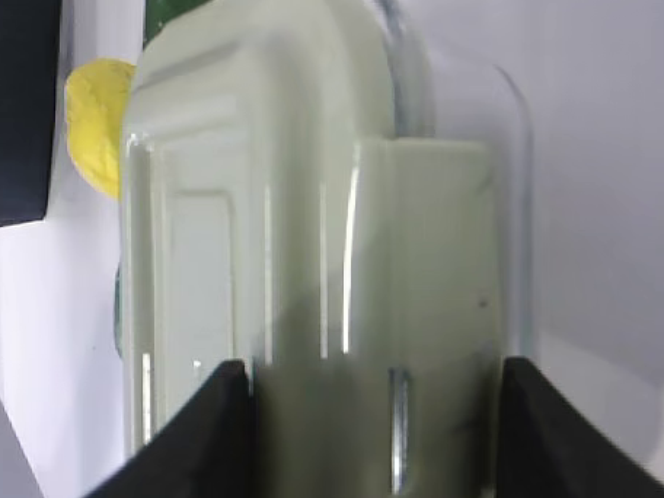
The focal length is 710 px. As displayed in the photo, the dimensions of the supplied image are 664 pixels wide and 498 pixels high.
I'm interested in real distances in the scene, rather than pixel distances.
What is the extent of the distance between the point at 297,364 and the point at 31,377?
49.2 cm

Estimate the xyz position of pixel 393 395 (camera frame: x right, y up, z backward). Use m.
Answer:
(0.009, -0.020, -0.098)

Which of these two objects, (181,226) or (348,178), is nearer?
(348,178)

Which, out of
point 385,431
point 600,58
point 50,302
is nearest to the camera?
point 385,431

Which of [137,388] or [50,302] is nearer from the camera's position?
[137,388]

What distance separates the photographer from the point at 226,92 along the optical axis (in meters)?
0.123

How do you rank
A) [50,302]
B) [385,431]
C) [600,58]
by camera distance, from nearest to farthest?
1. [385,431]
2. [600,58]
3. [50,302]

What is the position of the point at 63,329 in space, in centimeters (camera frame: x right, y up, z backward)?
(-16.8, -5.1, -46.2)

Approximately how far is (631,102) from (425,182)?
0.054 m

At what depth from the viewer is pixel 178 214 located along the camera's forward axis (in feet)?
0.484

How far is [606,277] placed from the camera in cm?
13.3

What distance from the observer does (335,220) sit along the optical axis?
101mm

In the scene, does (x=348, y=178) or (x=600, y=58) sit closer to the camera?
(x=348, y=178)

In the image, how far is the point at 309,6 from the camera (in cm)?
10.7

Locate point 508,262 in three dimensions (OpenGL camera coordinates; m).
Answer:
(0.038, -0.003, -0.150)

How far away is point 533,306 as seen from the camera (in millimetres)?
148

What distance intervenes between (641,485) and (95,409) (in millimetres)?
380

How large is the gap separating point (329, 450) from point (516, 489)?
27mm

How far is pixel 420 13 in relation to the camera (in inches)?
6.78

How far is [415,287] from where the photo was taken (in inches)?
3.87

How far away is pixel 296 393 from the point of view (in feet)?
0.346

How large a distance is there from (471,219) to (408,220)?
0.038 ft
